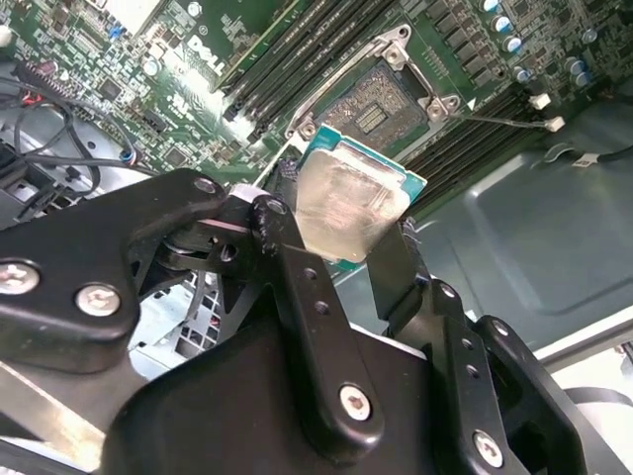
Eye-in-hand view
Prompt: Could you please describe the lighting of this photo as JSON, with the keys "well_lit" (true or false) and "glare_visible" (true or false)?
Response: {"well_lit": true, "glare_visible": true}

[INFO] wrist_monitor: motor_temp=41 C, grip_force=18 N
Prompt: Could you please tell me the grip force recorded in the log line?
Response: It is 18 N.

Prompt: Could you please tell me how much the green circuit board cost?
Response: I'm sorry, but the photo can't show what the circuit board cost.

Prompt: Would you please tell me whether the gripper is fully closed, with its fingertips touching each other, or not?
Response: No, the gripper isn't fully closed, as there is a gap between its fingertips.

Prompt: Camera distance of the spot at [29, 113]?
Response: 0.273 metres or so.

